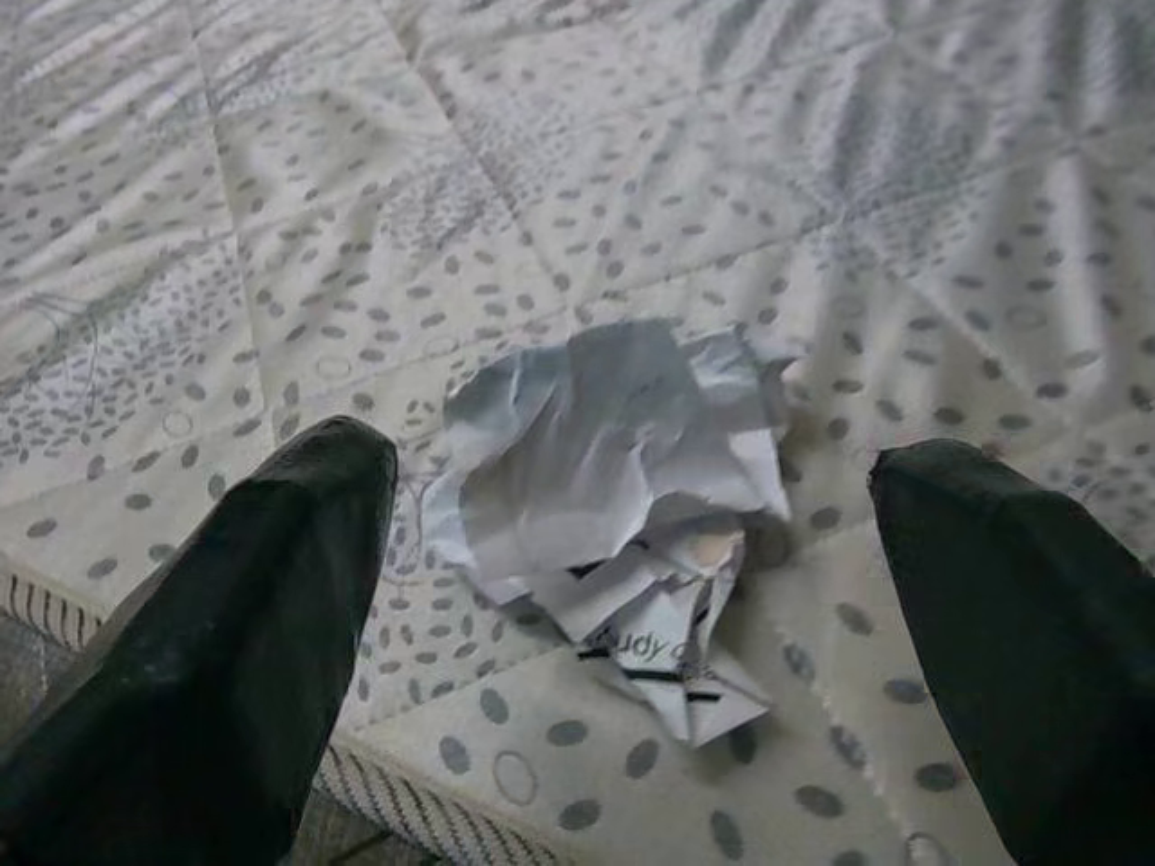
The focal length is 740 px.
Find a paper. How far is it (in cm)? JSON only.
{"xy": [616, 450], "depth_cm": 15.3}
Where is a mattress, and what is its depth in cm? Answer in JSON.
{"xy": [286, 215], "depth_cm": 28.0}
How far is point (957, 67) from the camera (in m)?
0.299
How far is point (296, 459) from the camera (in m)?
0.083
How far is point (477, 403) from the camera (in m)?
0.140
